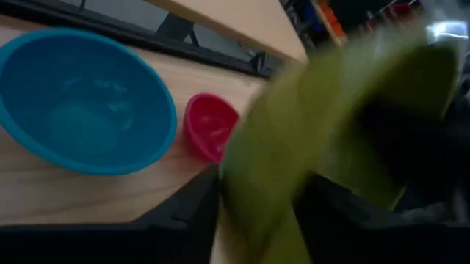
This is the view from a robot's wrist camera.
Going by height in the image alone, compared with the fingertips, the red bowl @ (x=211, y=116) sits higher.
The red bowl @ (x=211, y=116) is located 26.5 centimetres from the end effector's fingertips.
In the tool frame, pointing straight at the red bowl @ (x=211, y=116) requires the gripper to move down.
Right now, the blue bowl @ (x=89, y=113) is 23.3 centimetres from the gripper tips.
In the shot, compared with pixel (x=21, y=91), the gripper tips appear lower.
